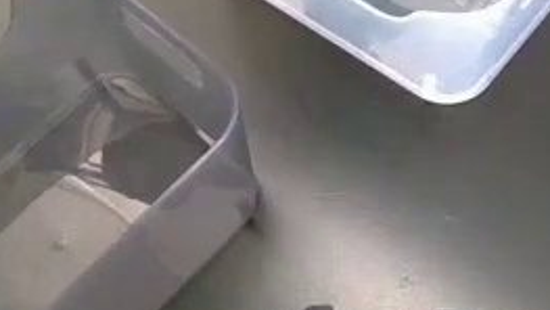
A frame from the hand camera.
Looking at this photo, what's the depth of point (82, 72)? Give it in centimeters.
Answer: Depth: 36.9 centimeters.
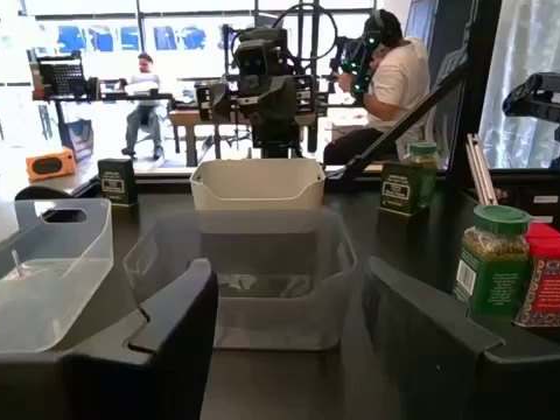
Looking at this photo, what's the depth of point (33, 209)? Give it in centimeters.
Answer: Depth: 45.9 centimeters.
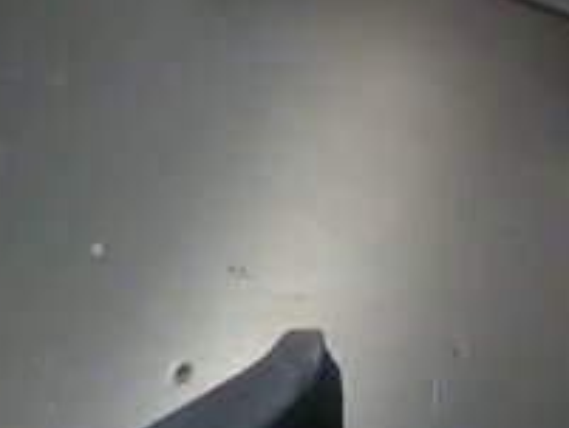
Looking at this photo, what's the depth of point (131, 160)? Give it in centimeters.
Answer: Depth: 30.0 centimeters.
